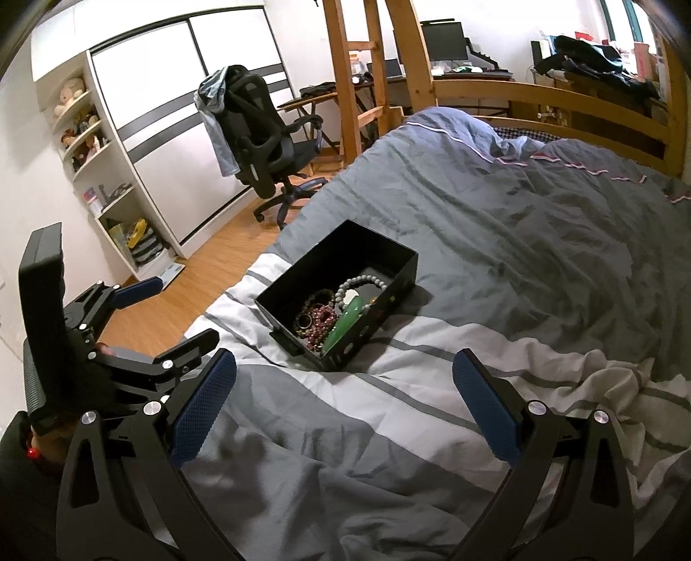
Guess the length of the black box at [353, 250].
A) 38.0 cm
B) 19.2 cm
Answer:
B
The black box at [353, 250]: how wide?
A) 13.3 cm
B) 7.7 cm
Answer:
A
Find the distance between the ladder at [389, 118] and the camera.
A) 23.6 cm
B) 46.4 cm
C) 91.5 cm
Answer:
C
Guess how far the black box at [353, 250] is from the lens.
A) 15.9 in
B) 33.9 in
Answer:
A
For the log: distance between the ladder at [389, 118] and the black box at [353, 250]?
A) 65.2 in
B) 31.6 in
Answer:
B
